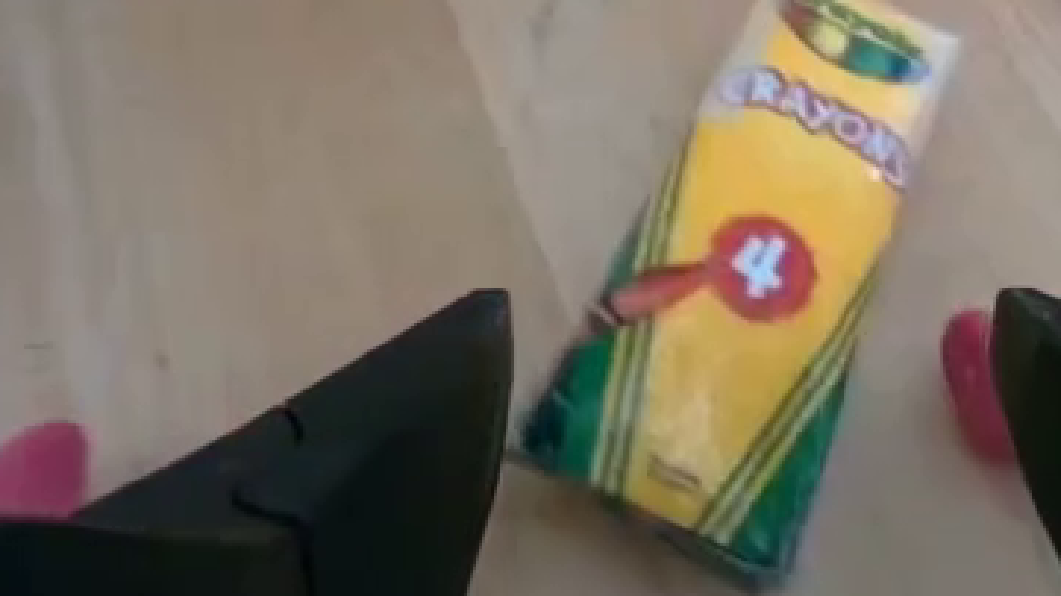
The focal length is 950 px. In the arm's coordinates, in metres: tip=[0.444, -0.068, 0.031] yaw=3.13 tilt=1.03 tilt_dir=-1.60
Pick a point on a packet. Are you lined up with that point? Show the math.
Packet: at (742, 265)
Going straight down, the gripper lands at: (741, 370)
Offset right in the picture: about 0.001 m
Offset up in the picture: about 0.015 m
Picture right, in the arm's axes = (cos(yaw), sin(yaw)) = (cos(3.13), sin(3.13)) = (-1.000, 0.012)
Picture up, in the arm's axes = (-sin(yaw), cos(yaw)) = (-0.012, -1.000)
Move = offset right * picture right + offset up * picture up = 0.001 * (-1.000, 0.012) + 0.015 * (-0.012, -1.000) = (-0.001, -0.015) m
Target = tip + move = (0.444, -0.068) + (-0.001, -0.015) = (0.443, -0.083) m
Distance to move = sqrt((-0.001)^2 + (-0.015)^2) = 0.015 m
Lined up (within 0.02 m)? 0.015 < 0.02, so yes
